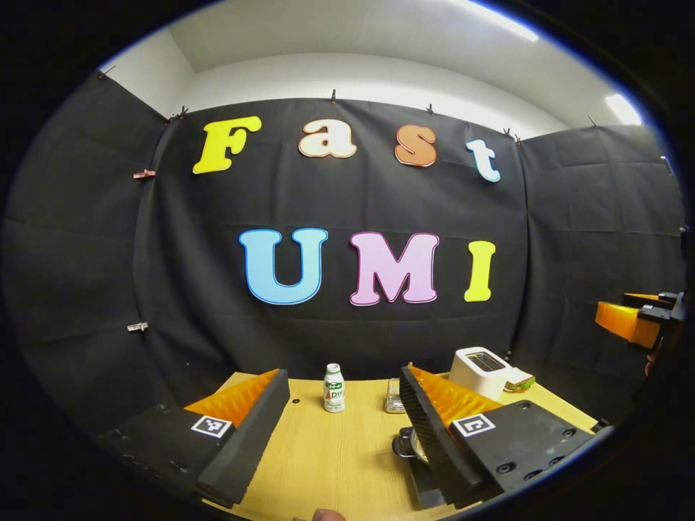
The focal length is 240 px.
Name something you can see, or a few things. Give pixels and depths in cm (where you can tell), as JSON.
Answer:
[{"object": "cooktop", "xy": [426, 493]}, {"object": "wooden table", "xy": [326, 464]}, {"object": "sandwich", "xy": [519, 380], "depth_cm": 50.5}, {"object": "small white bottle", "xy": [334, 388], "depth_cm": 55.9}]

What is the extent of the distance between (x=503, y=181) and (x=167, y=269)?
5.362 feet

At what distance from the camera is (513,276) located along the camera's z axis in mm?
932

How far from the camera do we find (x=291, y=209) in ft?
2.702

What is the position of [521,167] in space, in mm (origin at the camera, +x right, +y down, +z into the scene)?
(997, -607, 941)

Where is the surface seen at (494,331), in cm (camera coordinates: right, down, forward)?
(70.8, 37.9, 90.5)

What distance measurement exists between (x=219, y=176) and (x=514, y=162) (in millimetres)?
1499

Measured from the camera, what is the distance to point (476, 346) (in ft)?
2.879

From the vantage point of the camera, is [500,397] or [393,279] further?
[393,279]

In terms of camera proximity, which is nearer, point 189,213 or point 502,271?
point 189,213

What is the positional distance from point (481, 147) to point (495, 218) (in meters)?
0.442

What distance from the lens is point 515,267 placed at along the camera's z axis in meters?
0.936

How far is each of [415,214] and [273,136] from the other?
0.697 meters

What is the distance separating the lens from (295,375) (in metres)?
0.820

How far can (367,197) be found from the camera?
2.814ft

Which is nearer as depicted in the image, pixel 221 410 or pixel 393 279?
pixel 221 410

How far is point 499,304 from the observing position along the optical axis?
915mm

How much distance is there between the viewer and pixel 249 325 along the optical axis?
800 mm
